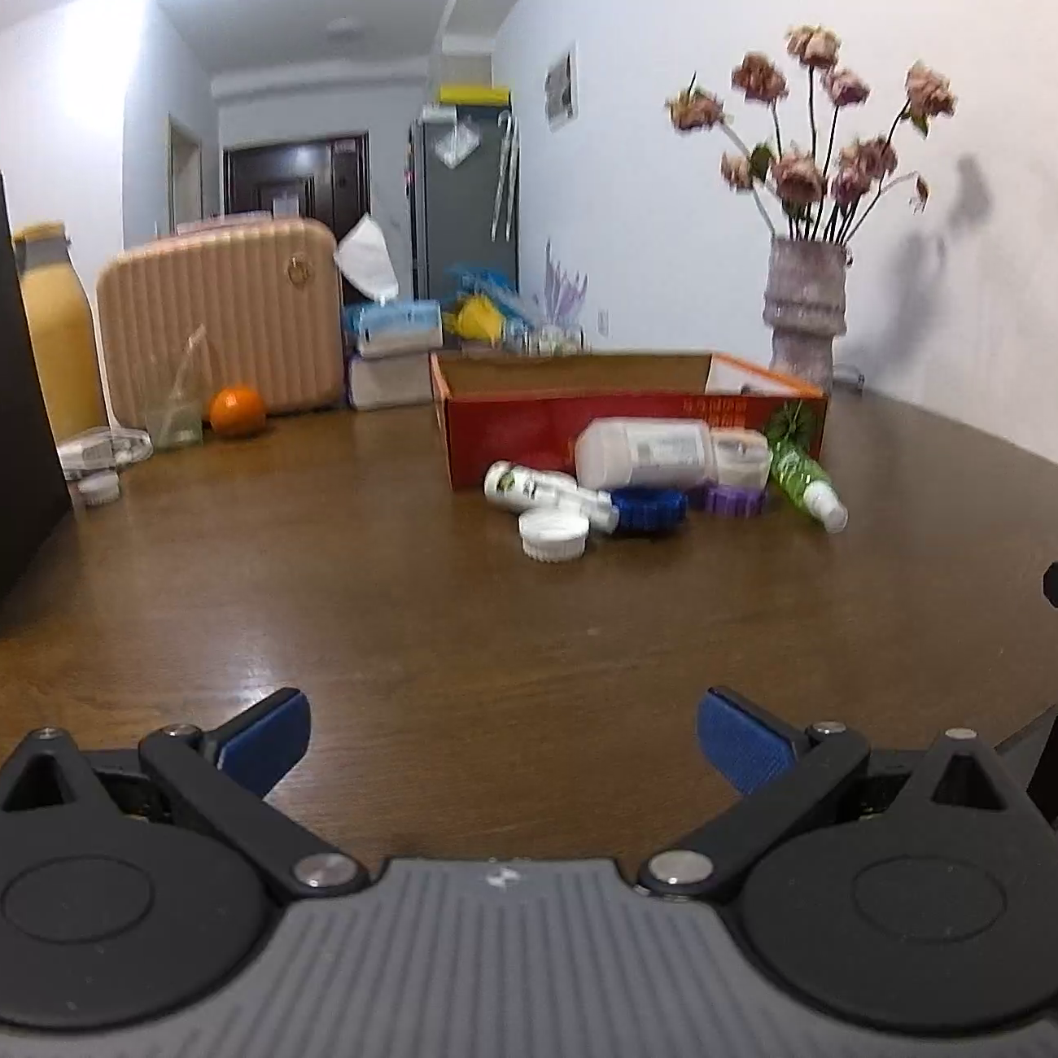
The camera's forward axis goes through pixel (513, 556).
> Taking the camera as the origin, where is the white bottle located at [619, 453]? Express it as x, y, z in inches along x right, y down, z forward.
(2.9, -2.3, 15.1)
